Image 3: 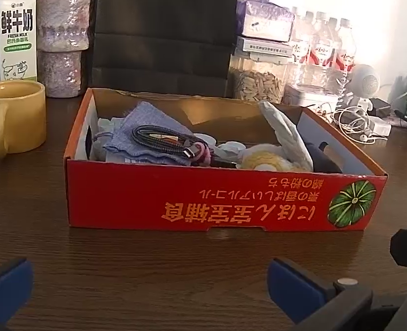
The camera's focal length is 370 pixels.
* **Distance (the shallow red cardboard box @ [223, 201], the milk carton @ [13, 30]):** 18 inches
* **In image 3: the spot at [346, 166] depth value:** 17 inches
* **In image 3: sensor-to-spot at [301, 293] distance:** 4 inches
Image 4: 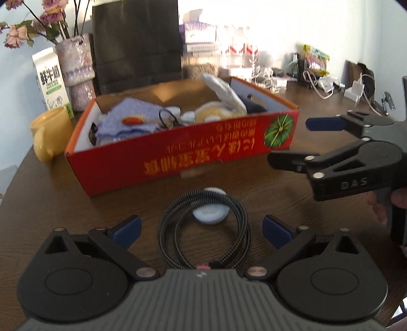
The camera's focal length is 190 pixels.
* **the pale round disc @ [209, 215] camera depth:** 7 inches
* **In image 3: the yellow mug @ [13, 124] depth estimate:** 16 inches
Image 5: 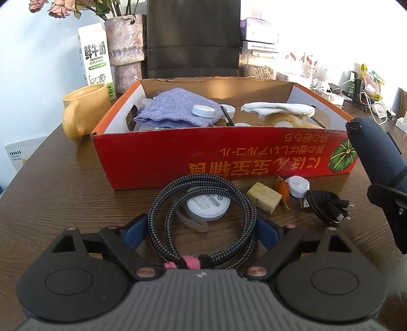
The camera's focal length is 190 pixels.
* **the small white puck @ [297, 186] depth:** 7 inches
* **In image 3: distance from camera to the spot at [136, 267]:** 11 inches
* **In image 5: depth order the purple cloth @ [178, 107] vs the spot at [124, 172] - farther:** the purple cloth @ [178, 107]
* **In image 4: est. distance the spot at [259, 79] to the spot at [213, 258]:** 25 inches
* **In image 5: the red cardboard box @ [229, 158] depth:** 7 inches
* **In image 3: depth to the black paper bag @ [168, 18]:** 25 inches
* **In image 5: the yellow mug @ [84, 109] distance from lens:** 11 inches
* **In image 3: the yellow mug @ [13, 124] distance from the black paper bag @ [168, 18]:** 14 inches
